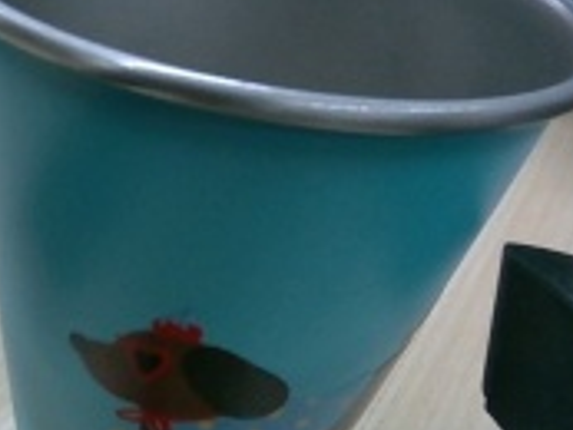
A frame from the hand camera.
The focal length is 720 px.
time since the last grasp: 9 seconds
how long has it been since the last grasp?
it's been 9 seconds since the last grasp.
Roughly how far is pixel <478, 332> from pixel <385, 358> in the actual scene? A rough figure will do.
131 mm
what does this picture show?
a close-up of a teal cup with a silver metal rim and a cartoon dog's head on its side, on a light wood-look surface with a dark object at the right edge.
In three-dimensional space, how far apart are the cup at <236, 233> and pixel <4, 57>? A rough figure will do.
31 mm
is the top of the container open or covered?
open
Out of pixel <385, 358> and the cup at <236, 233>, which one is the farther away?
pixel <385, 358>
